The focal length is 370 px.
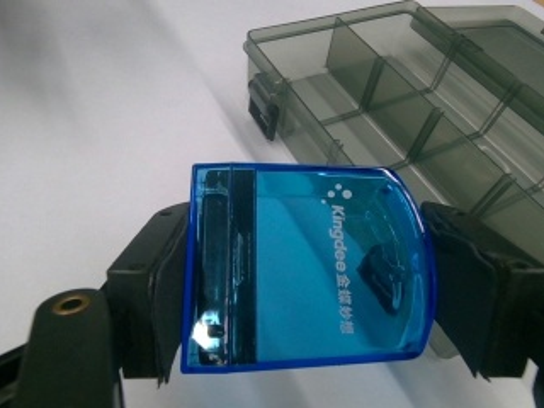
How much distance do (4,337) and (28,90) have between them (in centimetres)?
15.6

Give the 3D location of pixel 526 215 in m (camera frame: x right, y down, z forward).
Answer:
(0.115, 0.005, 0.165)

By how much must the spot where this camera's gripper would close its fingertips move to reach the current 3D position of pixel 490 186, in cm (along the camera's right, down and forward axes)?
(9.6, -1.5, 6.5)

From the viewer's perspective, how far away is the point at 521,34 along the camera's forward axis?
31.5cm

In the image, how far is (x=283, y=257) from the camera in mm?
78

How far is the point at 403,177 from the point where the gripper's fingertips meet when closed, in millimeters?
123

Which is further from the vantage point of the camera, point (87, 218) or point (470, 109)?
point (470, 109)

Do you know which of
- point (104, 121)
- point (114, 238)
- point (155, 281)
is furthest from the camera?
point (104, 121)

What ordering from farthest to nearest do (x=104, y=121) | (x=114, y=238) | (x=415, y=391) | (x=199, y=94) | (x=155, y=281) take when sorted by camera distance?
(x=199, y=94) → (x=104, y=121) → (x=114, y=238) → (x=415, y=391) → (x=155, y=281)

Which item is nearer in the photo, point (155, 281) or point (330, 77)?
point (155, 281)

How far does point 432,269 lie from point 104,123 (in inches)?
8.14

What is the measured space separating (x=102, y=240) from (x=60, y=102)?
10.7 centimetres

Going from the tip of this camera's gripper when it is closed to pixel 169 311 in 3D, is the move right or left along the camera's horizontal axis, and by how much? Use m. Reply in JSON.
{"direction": "left", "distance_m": 0.029}

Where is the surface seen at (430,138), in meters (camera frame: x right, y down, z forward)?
(0.087, -0.036, 0.201)

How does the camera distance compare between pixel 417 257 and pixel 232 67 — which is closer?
pixel 417 257

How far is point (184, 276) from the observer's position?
7.5cm

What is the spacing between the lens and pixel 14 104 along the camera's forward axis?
0.225m

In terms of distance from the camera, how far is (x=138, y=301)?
61 mm

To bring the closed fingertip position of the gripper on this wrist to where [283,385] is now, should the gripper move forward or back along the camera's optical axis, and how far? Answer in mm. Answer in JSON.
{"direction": "forward", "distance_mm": 36}

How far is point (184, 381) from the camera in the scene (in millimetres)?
146

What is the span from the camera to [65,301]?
6.1 centimetres

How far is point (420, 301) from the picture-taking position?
0.246ft

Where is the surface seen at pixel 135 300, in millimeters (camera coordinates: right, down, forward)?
(-23, 16, 61)

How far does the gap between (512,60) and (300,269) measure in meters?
0.313

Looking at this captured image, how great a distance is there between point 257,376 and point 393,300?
0.312 feet

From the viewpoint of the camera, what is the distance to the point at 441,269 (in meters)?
0.080
